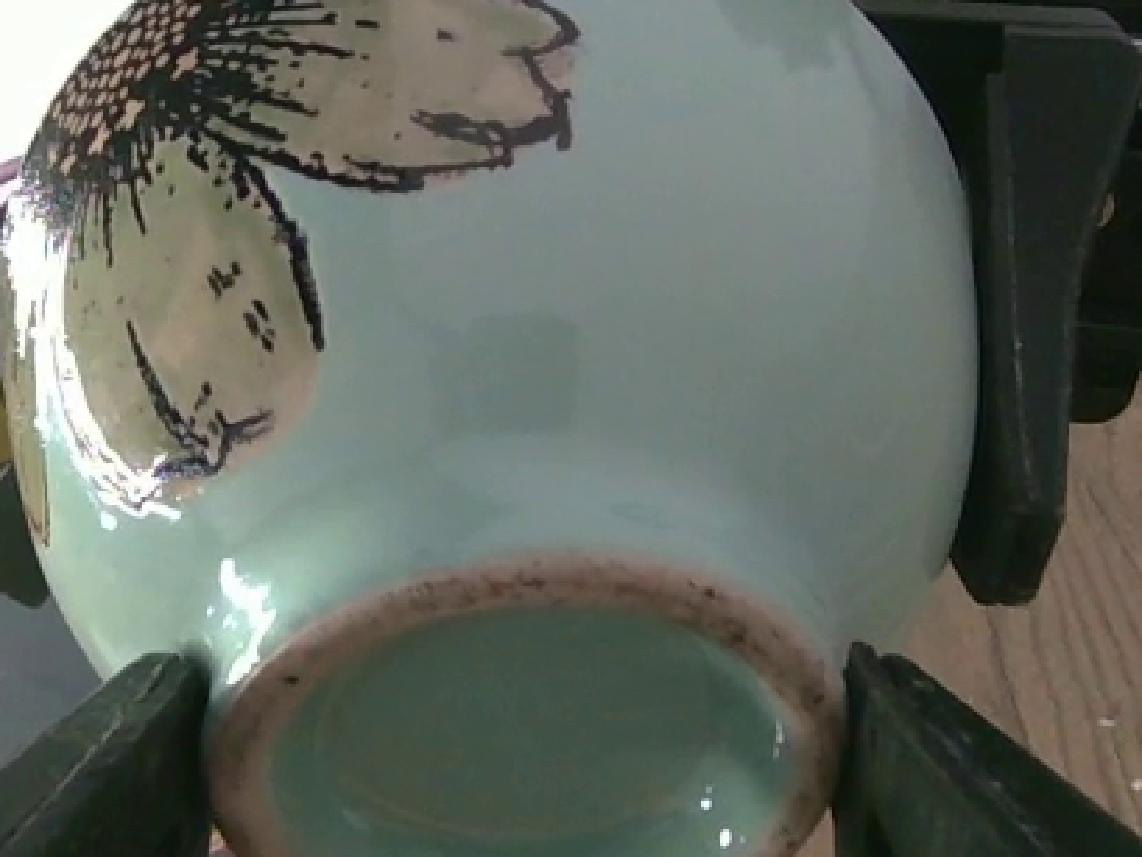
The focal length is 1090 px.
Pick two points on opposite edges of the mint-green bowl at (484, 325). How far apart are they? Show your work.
Physical span ~ 9.8 cm
Edges: (9, 413), (978, 413)
Span in the image = 978 - 9 = 969 px
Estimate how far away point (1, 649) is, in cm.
348.9
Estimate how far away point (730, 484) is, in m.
0.09
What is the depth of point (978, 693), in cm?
43.3
